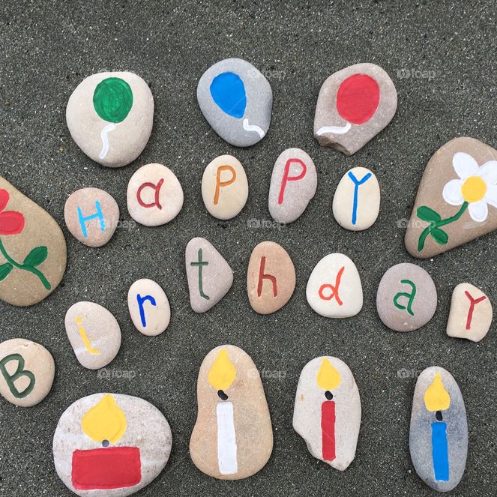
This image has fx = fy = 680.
Operator: Let me know the depth of the candle stone at pixel (230, 417).
Robot: 361 mm
Operator: What's the straight distance from point (189, 65) over to the candle stone at pixel (230, 417)?
Robot: 190 mm
Operator: Measure how far point (214, 16) and point (278, 40) are from each other.
Robot: 37 mm
Operator: Point (278, 40) — depth?
Robot: 368 mm
Operator: Estimate the camera's range to point (214, 16).
Robot: 368 mm
Operator: What's the camera depth reading for point (189, 65)?
Robot: 369 mm
Operator: At what distance from the camera does point (369, 137) appear?
Robot: 363 mm
